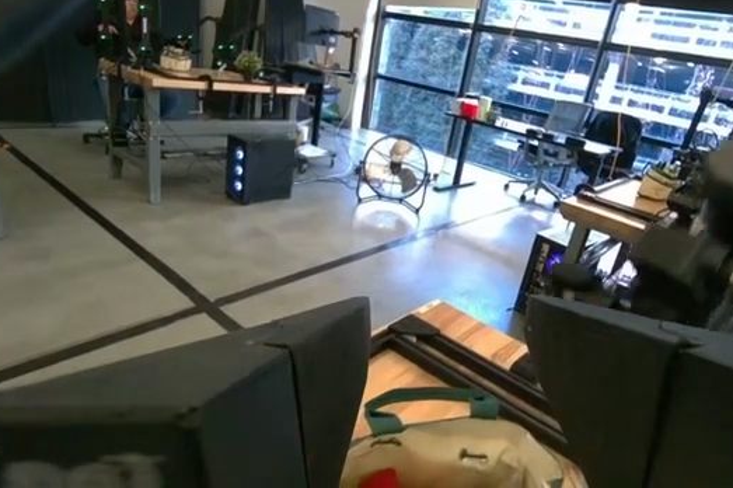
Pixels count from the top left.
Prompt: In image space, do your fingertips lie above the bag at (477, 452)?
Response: yes

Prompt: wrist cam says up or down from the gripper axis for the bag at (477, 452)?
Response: down

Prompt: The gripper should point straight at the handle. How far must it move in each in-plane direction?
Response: left by 1.2 inches, down by 8.3 inches

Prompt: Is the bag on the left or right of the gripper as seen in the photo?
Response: right

